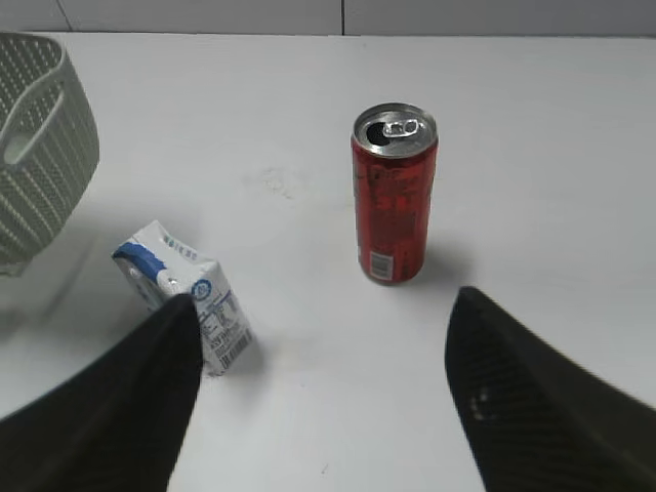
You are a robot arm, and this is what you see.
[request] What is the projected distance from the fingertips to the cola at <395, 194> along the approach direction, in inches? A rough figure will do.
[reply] 8 inches or so.
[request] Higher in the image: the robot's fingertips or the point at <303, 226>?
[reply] The point at <303, 226> is higher in the image.
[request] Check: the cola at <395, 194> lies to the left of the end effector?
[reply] Nope.
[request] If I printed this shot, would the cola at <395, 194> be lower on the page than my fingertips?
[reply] Nope.
